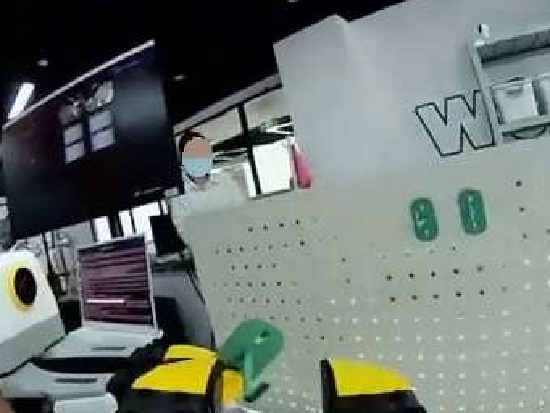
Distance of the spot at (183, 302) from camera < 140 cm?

No.

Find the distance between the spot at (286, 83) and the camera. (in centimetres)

301.5 cm.

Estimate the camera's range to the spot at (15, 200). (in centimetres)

75.2 cm.

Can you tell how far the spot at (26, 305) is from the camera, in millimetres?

149 mm.

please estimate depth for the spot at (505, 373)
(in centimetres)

28.2 cm.

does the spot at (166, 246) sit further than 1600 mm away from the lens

Yes.

